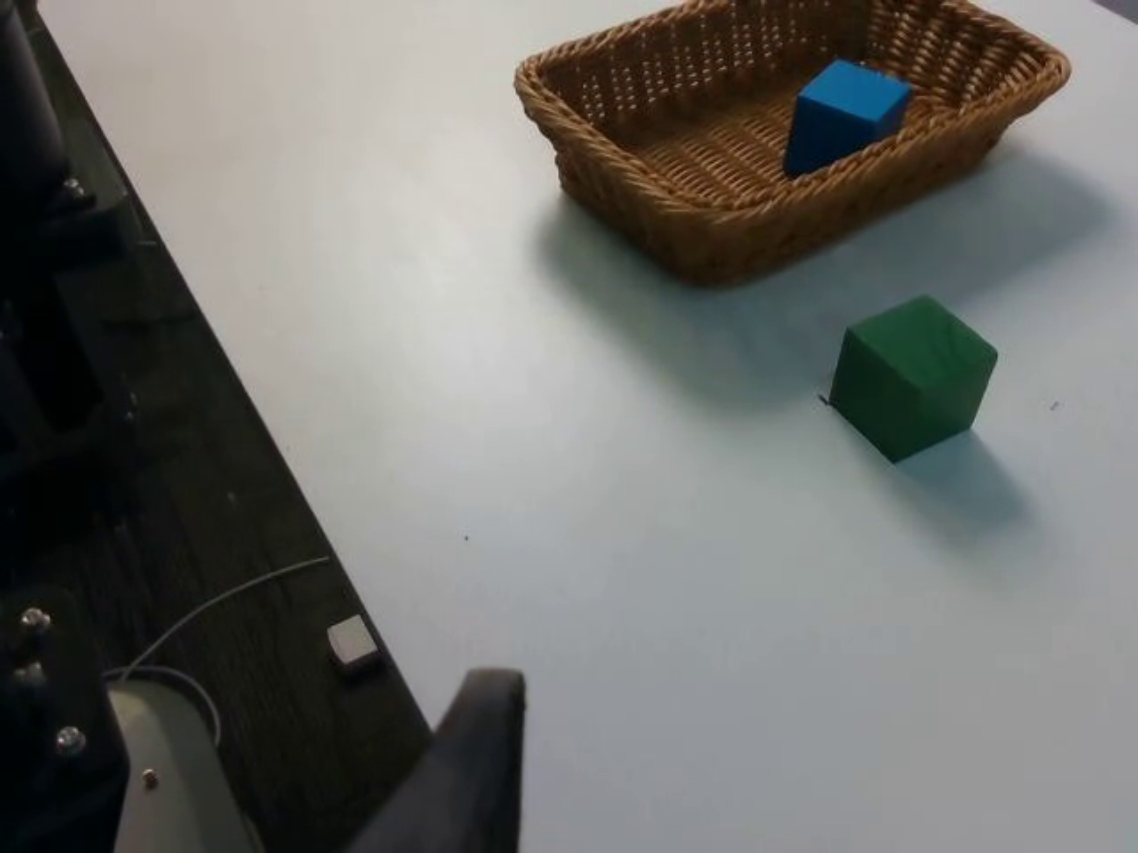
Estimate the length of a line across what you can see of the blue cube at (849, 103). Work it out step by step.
Actual size ≈ 6.7 cm
Endpoints: (791, 133), (898, 80)
Apparent size = √((898 - 791)² + (133 - 80)²) = 119 px
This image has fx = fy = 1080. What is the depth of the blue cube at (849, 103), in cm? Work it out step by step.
Distance from the camera = focal length × actual size / apparent size = 1080 × 6.7 / 119 = 60.8 cm
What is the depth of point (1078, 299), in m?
0.606
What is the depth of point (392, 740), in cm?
131.8
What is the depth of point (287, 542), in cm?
151.3
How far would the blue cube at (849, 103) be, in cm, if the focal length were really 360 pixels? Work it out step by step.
Distance from the camera = focal length × actual size / apparent size = 360 × 6.7 / 119 = 20.3 cm
